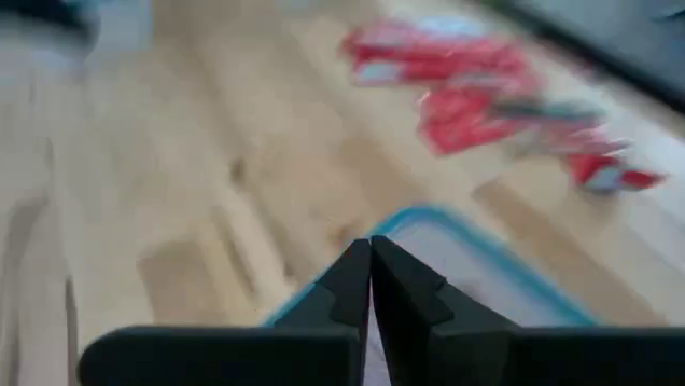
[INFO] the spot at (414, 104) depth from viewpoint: 38.4 cm
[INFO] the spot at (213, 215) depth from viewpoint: 29.3 cm
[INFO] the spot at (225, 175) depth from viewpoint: 32.0 cm
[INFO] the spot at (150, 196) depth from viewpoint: 30.6 cm
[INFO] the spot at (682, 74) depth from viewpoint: 39.9 cm
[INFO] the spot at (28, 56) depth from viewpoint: 44.5 cm
